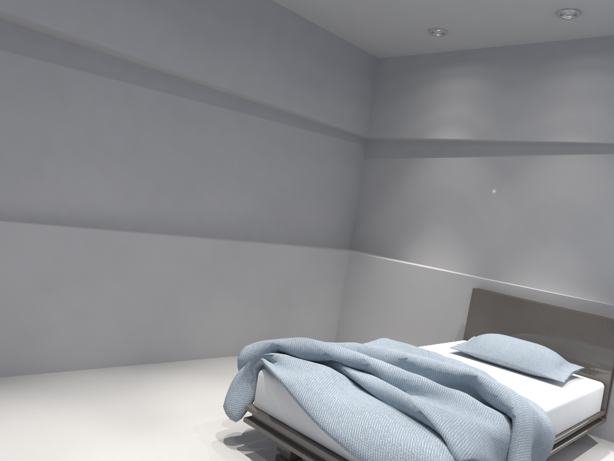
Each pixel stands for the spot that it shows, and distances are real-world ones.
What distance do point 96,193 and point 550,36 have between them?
11.1ft

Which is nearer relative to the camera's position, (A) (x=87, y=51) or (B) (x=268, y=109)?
(A) (x=87, y=51)

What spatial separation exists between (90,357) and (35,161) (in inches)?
50.0

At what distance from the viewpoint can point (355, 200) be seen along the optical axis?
523cm

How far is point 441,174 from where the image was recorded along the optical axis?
4.62 metres

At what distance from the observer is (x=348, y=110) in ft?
15.9

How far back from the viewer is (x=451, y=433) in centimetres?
199

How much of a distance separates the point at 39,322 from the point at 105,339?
436mm

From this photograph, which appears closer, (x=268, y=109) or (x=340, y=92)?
(x=268, y=109)

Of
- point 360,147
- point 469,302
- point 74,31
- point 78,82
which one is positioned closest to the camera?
point 74,31

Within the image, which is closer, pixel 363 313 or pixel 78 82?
pixel 78 82

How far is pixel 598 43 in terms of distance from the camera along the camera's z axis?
378cm

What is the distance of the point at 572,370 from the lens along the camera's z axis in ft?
10.9

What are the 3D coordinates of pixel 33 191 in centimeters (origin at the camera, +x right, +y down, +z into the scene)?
(-161, -23, 314)

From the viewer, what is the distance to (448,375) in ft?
8.27

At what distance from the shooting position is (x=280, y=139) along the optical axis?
4438 millimetres

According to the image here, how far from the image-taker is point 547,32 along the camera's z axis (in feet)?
12.6

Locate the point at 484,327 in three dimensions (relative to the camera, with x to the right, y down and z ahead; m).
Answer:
(1.34, 0.73, 4.00)

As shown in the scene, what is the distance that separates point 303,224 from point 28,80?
2.46m

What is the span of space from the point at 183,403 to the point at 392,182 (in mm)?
2816

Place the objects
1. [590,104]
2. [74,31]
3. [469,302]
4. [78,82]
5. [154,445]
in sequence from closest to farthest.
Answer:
[154,445] → [74,31] → [78,82] → [590,104] → [469,302]

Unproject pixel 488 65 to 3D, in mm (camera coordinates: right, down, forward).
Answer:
(1472, -1341, 4317)

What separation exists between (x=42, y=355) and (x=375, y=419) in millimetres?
2177
